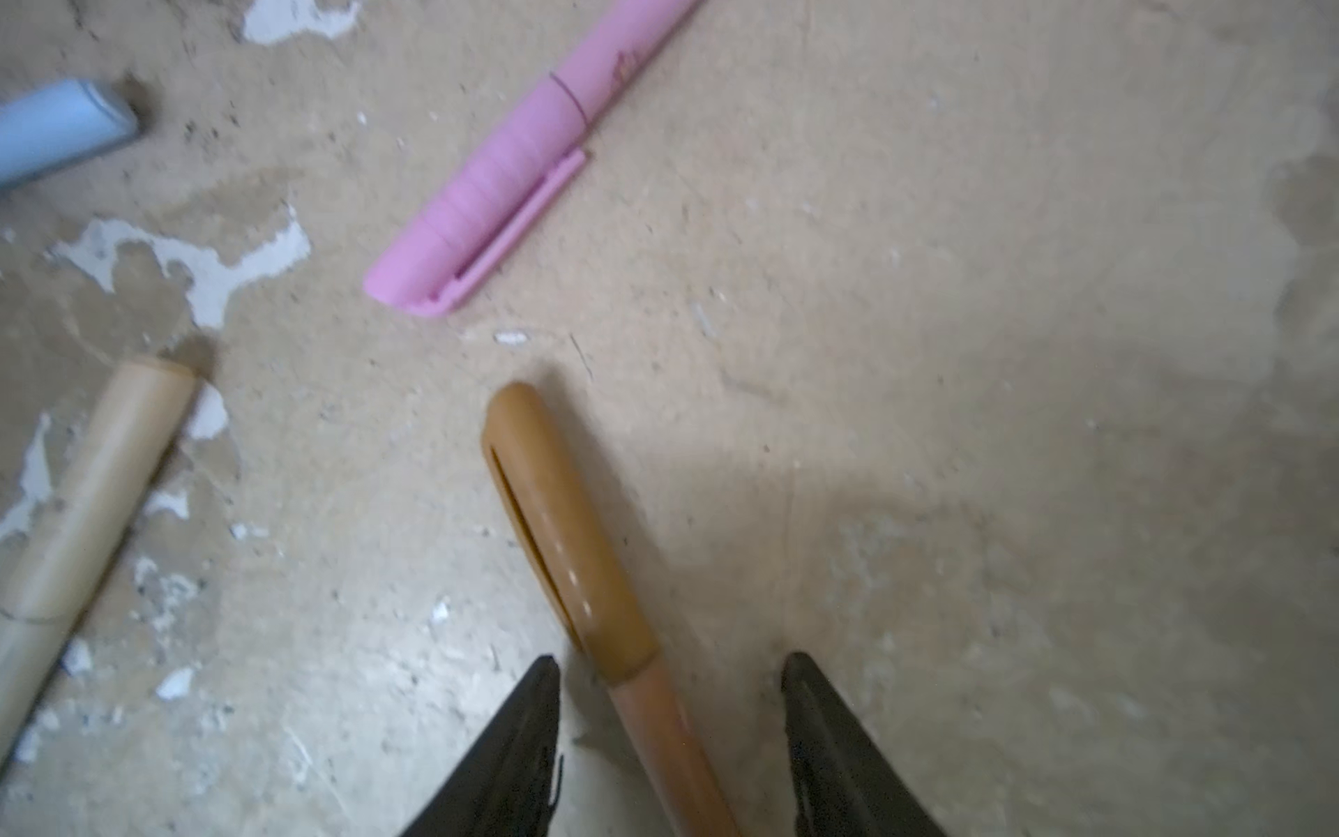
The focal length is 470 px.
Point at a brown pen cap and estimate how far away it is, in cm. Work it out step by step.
Position in the image: (532, 466)
Opposite edges: (496, 393), (628, 678)
Span in pixels = sqrt((628 - 496)**2 + (678 - 393)**2) = 314 px
Physical span ~ 5.9 cm
Depth = focal length * physical span / span in pixels = 470 * 5.9 / 314 = 8.8 cm
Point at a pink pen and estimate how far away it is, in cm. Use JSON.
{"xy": [481, 213], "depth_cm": 10.0}
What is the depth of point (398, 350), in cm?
11.0
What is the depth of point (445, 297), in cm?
10.3
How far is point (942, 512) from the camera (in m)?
0.10
